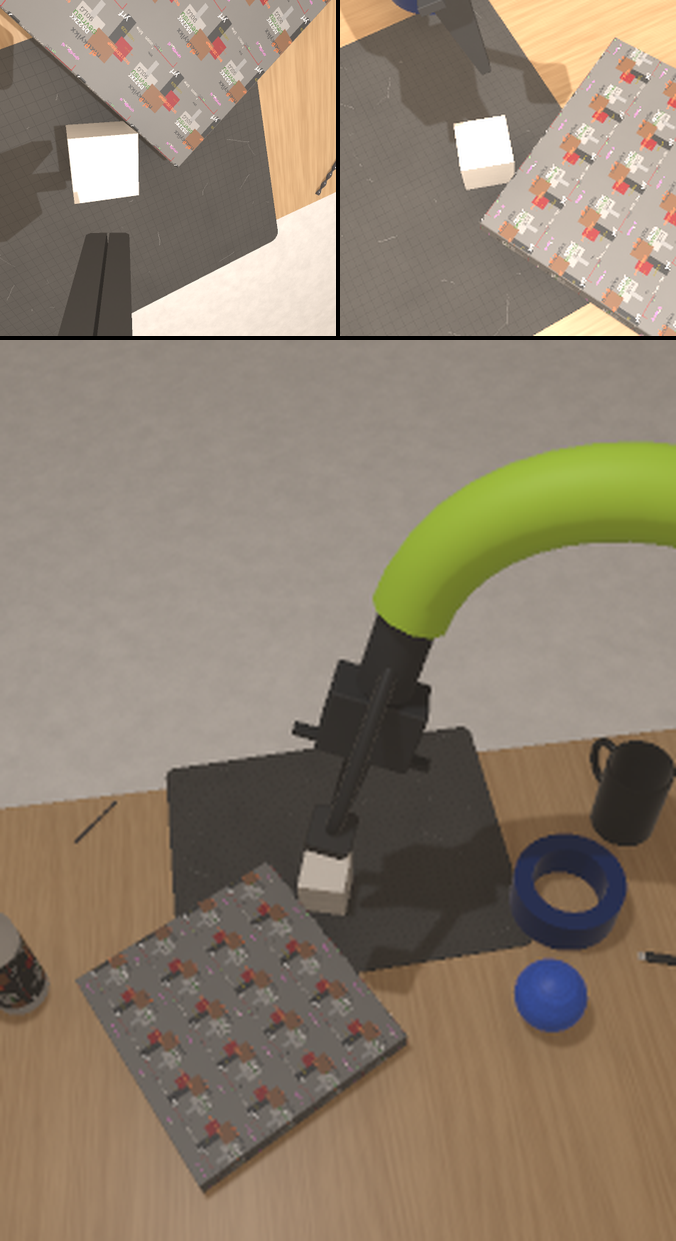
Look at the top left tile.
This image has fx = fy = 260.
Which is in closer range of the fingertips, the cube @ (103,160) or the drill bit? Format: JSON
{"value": "cube"}
